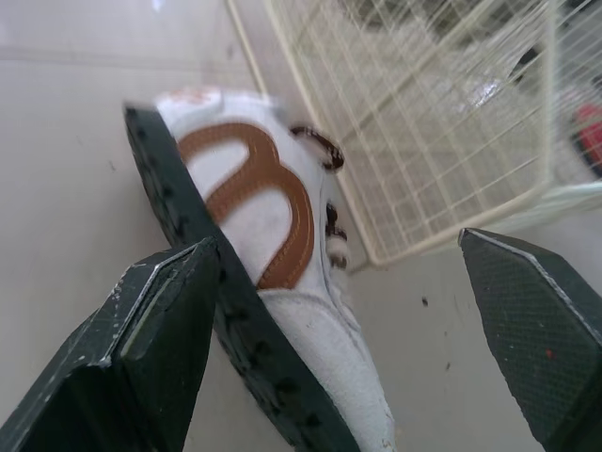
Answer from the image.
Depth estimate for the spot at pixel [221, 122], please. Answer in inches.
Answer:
5.9 in
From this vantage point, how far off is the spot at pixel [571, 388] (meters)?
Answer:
0.060 m
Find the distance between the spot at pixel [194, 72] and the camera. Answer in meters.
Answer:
0.204 m
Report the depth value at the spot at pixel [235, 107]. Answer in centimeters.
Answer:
15.5 cm
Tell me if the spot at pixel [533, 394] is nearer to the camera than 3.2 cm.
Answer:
No
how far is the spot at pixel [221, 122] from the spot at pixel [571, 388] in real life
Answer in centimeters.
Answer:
13.5 cm
